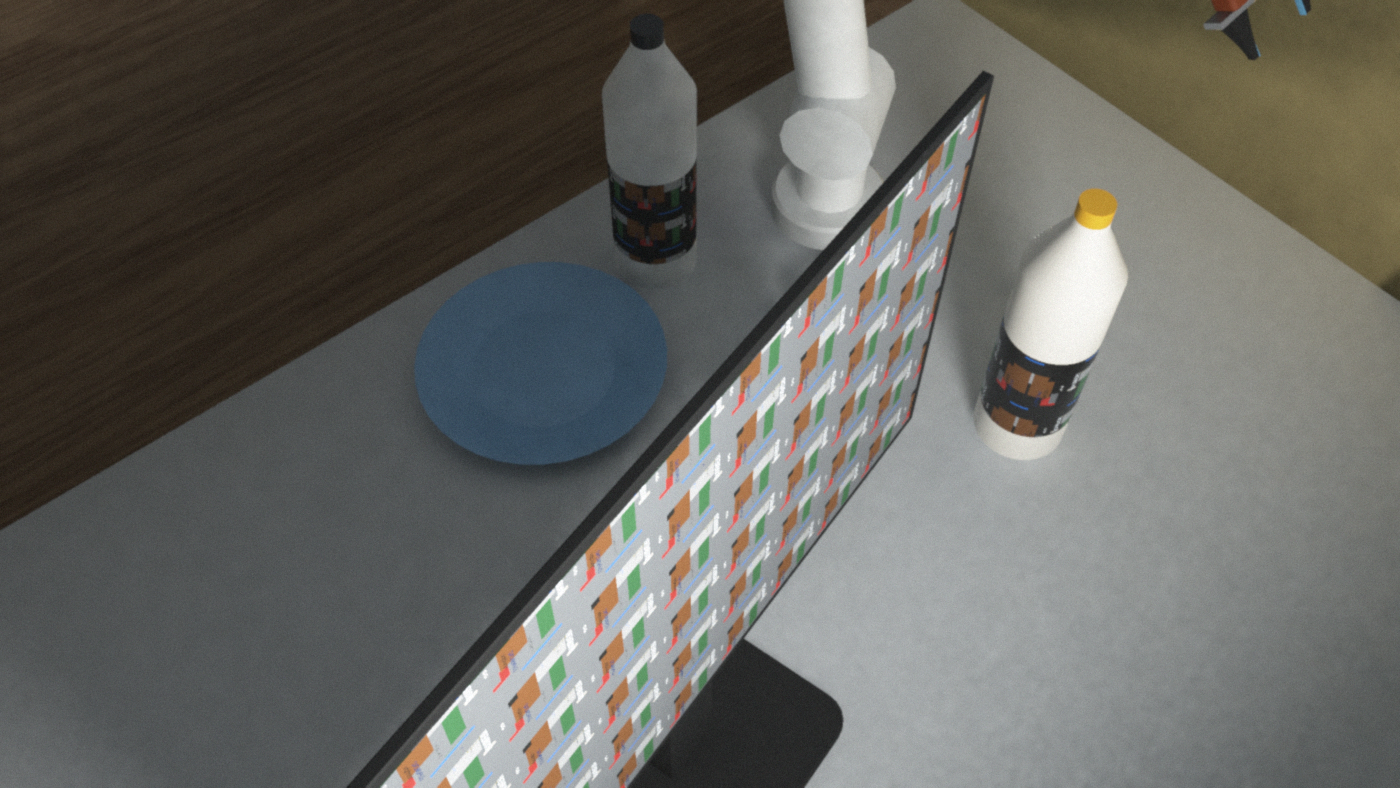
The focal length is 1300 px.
| straight-line distance the point at (91, 159) to the plate at (540, 363) | 0.47 m. |
| depth to the plate at (540, 363) | 1.32 m. |
| depth of the bottle at (652, 160) | 1.22 m. |
| the bottle at (652, 160) → the point at (495, 352) length | 0.26 m. |
| the point at (91, 159) observed depth | 1.24 m. |
| depth of the point at (859, 707) | 1.11 m. |
| nearest to cam (the point at (566, 741)|the point at (537, 396)) | The point at (566, 741). |
| camera range to the point at (260, 365) | 1.57 m. |
